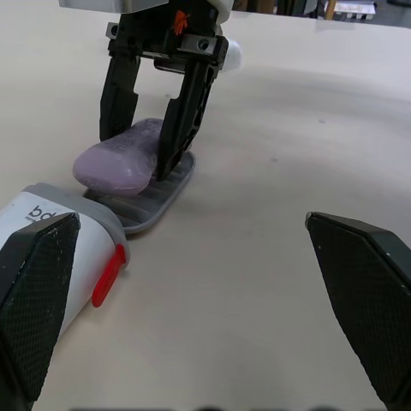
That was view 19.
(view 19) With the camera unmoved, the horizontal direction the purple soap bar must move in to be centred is right.
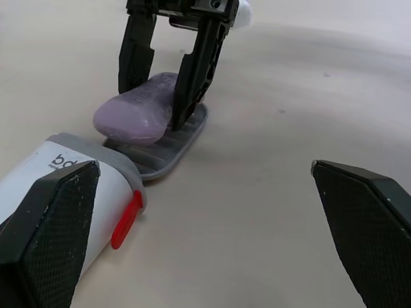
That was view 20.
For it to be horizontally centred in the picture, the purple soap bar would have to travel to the right.
